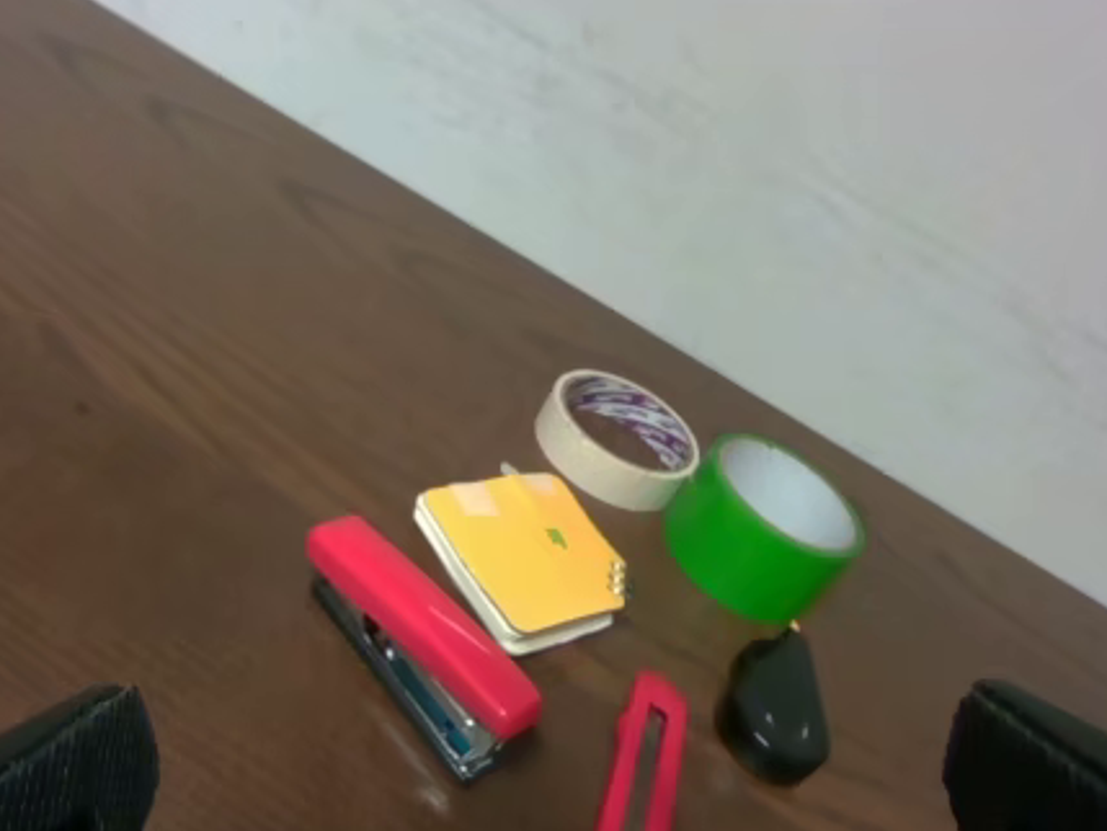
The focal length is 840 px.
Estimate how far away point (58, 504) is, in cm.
29.0
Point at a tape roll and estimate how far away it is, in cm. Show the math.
Pixel: (744, 545)
Endpoints: (699, 470), (820, 590)
Size in the image = √((820 - 699)² + (590 - 470)²) = 170 px
Physical size ≈ 8.0 cm
Distance = focal length × physical size / size in the image = 840 × 8.0 / 170 = 39.5 cm
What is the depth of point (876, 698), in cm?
40.5
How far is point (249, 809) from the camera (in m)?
0.240
